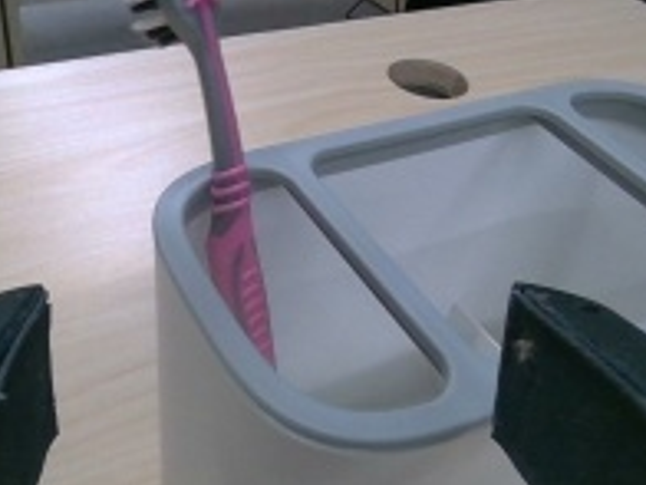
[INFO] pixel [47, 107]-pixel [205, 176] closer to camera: Pixel [205, 176].
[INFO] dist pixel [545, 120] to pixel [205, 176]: 95 mm.
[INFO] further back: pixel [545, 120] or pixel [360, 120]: Pixel [360, 120].
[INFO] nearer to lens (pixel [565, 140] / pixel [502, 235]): Pixel [565, 140].
